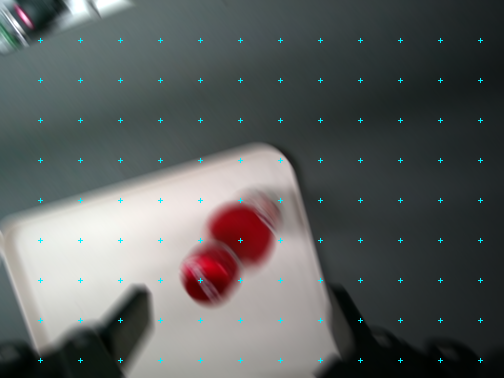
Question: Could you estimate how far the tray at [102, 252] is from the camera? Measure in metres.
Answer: 0.360 m

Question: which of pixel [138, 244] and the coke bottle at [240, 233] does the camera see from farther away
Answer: Pixel [138, 244]

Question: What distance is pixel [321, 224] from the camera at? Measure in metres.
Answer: 0.328 m

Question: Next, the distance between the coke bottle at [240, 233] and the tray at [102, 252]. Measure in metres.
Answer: 0.229 m

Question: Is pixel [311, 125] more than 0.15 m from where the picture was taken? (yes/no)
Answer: Yes

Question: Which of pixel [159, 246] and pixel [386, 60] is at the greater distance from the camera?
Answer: Pixel [159, 246]

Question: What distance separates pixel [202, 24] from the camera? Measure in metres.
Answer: 0.321 m

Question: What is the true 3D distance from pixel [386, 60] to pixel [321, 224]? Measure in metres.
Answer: 0.179 m

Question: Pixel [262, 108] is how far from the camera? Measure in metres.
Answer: 0.322 m

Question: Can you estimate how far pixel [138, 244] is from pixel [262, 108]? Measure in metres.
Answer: 0.210 m

